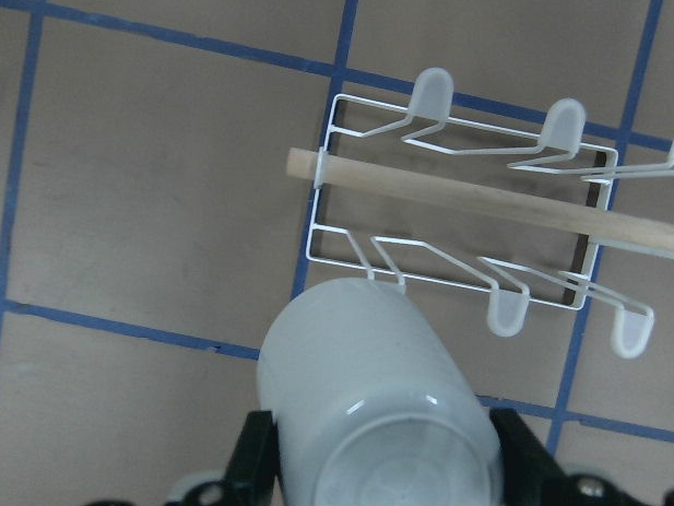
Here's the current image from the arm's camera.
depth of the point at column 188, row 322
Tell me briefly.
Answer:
I'd estimate 16.6in.
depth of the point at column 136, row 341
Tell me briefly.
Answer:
I'd estimate 16.7in.
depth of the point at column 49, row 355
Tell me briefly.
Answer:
I'd estimate 16.7in.
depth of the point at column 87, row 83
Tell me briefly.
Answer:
I'd estimate 15.8in.
